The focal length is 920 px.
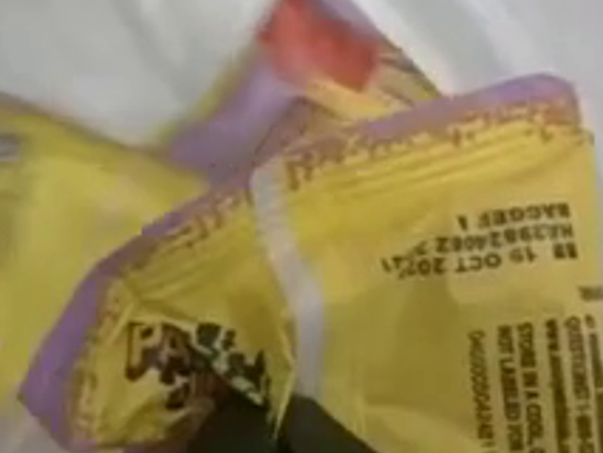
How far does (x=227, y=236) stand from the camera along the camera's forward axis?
11.2cm

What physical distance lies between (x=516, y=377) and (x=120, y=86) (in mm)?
137

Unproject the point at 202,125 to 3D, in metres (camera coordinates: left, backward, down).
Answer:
(0.023, -0.209, -0.023)

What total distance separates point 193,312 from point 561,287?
0.145 feet

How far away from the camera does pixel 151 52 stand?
218 millimetres

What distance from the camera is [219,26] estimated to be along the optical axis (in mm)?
217

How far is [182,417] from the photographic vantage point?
0.11 metres

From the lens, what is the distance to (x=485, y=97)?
0.12 meters

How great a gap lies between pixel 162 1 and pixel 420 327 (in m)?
0.13

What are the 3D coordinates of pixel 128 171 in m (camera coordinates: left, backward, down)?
(0.040, -0.207, -0.012)

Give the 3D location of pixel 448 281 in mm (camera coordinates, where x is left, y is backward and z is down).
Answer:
(-17, -112, 7)

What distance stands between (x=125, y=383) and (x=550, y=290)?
52 mm

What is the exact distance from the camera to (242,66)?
212mm

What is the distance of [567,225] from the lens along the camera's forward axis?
11.6cm

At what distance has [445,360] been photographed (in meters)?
0.11

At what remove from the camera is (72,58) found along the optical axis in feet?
0.72

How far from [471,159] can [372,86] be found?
0.09 meters
